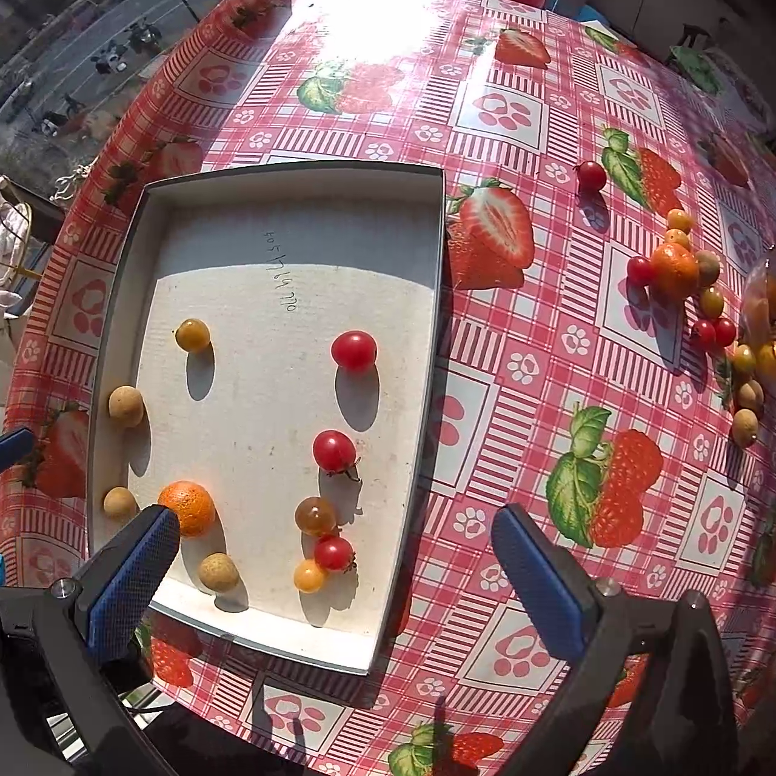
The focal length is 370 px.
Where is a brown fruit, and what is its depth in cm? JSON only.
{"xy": [126, 407], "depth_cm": 22.3}
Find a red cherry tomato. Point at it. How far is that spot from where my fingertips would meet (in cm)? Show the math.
Where the fingertips would meet: at (338, 504), depth ≈ 12.9 cm
Red cherry tomato: at (335, 454), depth ≈ 19.4 cm
Forward = object depth - fingertip depth = 19.4 - 12.9 = 6.5 cm
Right of the fingertips ≈ -0.1 cm
Down from the fingertips ≈ -0.9 cm
Straight-line distance = sqrt(forward^2 + right^2 + down^2) = sqrt(6.5^2 + (-0.1)^2 + (-0.9)^2) = 6.6 cm
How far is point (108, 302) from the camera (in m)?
0.219
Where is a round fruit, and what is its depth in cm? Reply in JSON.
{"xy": [187, 498], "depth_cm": 20.4}
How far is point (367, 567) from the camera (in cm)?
20.8
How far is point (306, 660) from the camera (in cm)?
17.9
